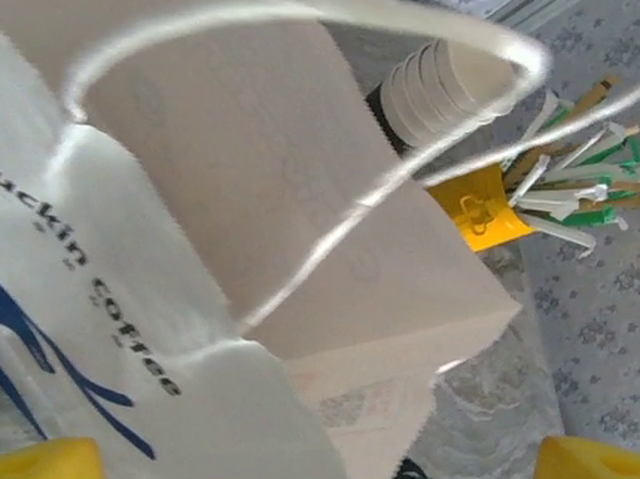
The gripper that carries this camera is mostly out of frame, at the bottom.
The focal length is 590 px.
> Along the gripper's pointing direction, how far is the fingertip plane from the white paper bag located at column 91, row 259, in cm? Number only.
10.8
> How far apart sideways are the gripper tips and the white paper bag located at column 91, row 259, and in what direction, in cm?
7.7 to the left
